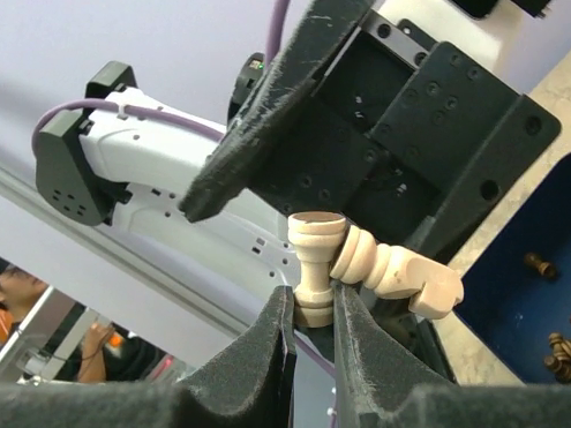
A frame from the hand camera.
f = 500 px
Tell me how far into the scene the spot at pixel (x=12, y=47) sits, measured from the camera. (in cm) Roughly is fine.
73

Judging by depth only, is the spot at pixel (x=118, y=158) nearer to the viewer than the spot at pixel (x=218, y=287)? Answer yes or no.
yes

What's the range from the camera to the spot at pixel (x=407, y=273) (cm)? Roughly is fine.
16

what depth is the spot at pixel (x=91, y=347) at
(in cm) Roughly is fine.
159

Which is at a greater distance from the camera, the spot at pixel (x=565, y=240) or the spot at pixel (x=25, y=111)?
spot at pixel (x=25, y=111)

